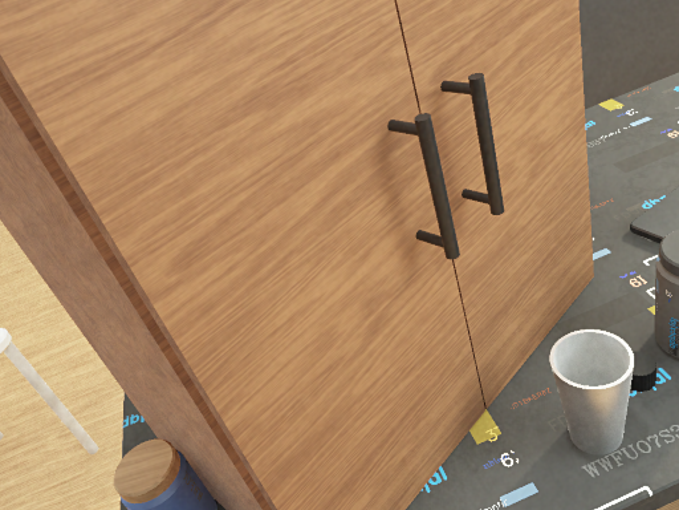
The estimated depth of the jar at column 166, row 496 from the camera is 56.0 cm.
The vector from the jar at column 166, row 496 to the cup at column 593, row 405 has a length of 37.7 cm.
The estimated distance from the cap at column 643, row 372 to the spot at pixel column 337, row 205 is 37.2 cm.
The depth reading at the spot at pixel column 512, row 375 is 65.2 cm.
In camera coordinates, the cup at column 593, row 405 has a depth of 51.0 cm.
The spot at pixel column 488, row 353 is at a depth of 60.4 cm.
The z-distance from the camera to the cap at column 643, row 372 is 58.7 cm.
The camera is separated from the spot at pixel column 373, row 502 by 53.1 cm.
